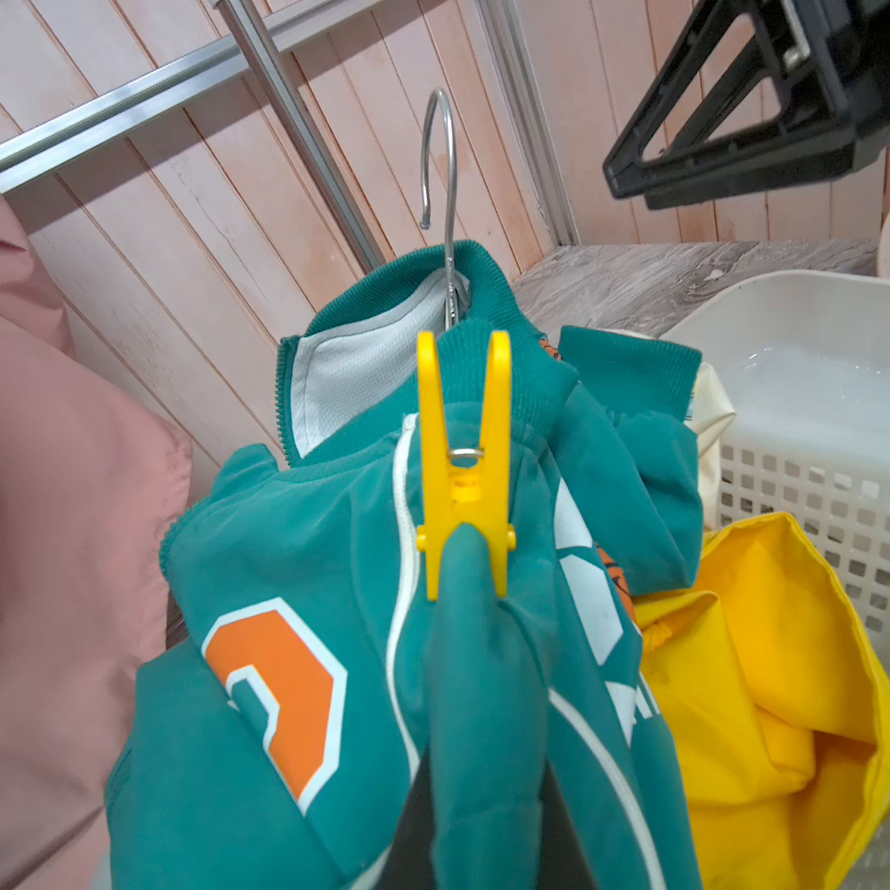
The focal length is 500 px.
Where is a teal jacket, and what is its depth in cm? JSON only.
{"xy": [332, 675], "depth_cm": 12.2}
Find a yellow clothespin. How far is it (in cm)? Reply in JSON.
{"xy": [466, 492], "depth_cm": 9.7}
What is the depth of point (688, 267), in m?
0.598
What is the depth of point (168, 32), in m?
0.506
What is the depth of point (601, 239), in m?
0.813
